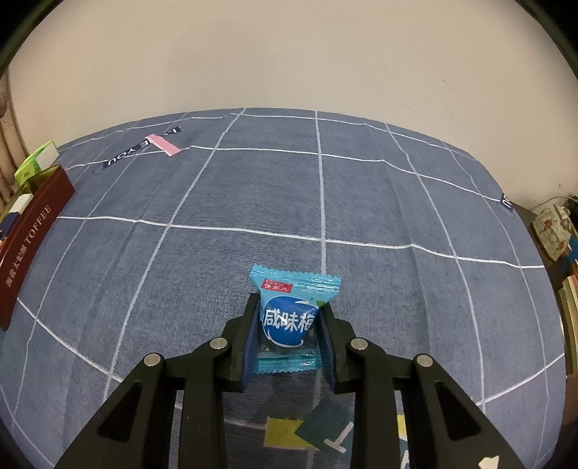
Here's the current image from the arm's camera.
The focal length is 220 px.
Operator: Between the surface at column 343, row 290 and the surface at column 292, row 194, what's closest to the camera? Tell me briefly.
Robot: Closer: the surface at column 343, row 290
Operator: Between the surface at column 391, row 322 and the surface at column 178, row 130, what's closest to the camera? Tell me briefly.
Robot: Closer: the surface at column 391, row 322
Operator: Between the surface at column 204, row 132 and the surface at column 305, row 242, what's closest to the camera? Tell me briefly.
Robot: Closer: the surface at column 305, row 242
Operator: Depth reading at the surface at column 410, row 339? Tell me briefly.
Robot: It's 0.12 m away.
